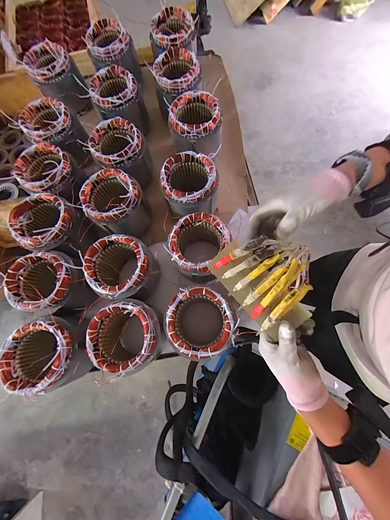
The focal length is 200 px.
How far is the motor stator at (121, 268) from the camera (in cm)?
51.0
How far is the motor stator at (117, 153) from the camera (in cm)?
64.0
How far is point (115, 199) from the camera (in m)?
0.495
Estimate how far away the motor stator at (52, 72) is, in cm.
71.4
